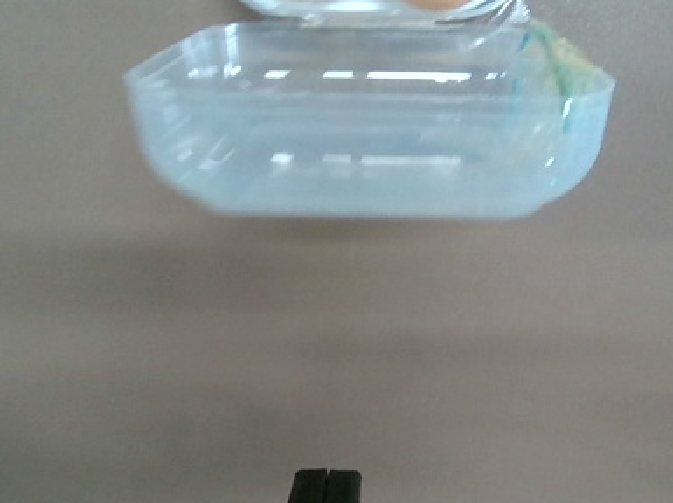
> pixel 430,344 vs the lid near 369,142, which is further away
Pixel 430,344
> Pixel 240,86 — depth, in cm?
24.9 centimeters
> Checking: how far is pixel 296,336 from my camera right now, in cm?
27.6 centimeters
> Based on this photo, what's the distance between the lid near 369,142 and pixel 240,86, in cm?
9.6 centimeters
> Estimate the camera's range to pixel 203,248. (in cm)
27.1 centimeters
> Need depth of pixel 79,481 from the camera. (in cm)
29.5 centimeters
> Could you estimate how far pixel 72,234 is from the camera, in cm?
27.3 centimeters
